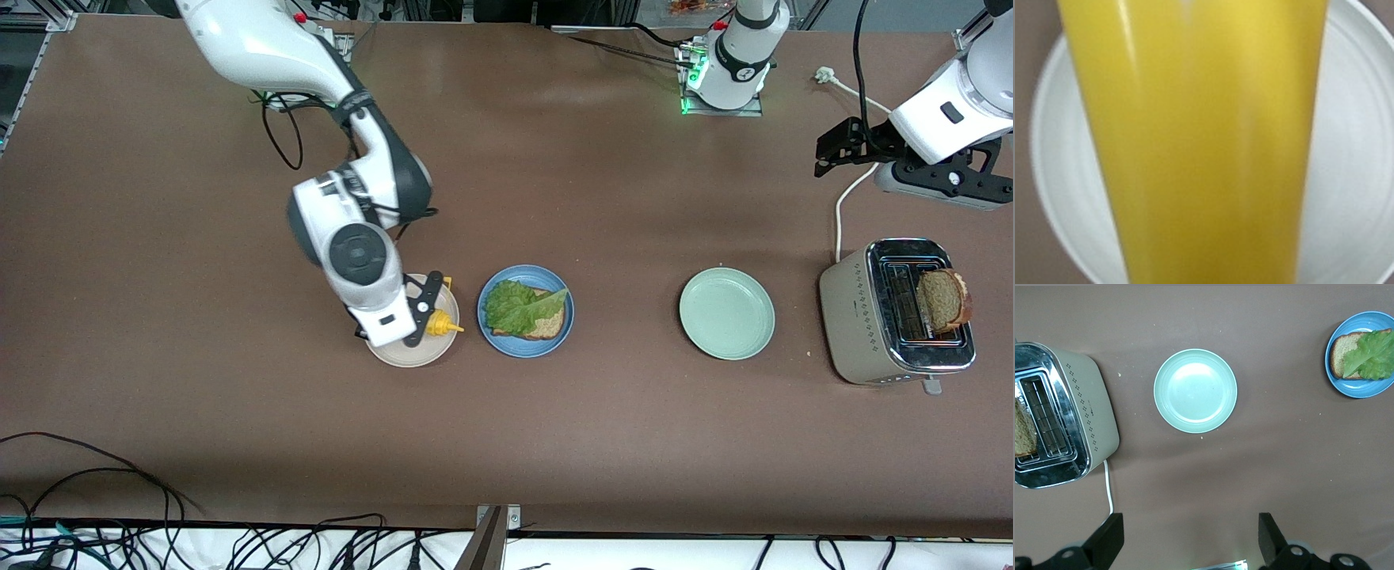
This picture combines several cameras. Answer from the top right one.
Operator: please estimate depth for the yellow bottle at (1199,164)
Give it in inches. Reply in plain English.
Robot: In this image, the depth of the yellow bottle at (1199,164) is roughly 2.8 in.
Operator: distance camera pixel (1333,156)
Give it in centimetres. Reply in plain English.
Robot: From the viewpoint of this photo, pixel (1333,156) is 28.3 cm away.
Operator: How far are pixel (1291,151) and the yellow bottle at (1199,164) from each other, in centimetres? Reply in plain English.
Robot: Pixel (1291,151) and the yellow bottle at (1199,164) are 1.3 cm apart.
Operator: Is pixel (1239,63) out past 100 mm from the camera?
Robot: No
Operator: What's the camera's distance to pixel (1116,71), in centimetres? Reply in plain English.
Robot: Along the camera's viewing axis, pixel (1116,71) is 7.0 cm out.
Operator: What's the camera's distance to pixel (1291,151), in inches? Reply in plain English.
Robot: Measured from the camera, pixel (1291,151) is 3.0 in away.
